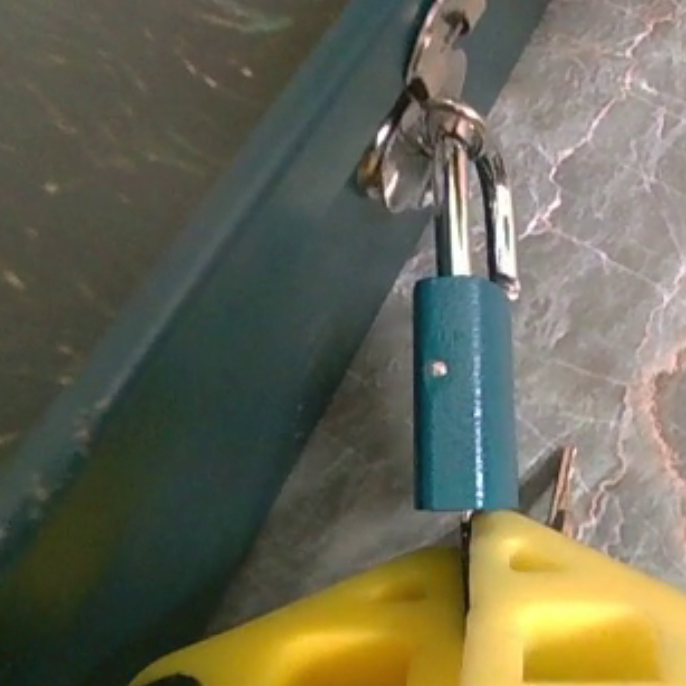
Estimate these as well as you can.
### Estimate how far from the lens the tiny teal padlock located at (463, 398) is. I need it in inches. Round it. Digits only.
4

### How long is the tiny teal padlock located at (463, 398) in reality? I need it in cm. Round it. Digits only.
4

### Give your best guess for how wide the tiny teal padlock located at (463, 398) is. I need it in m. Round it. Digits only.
0.01

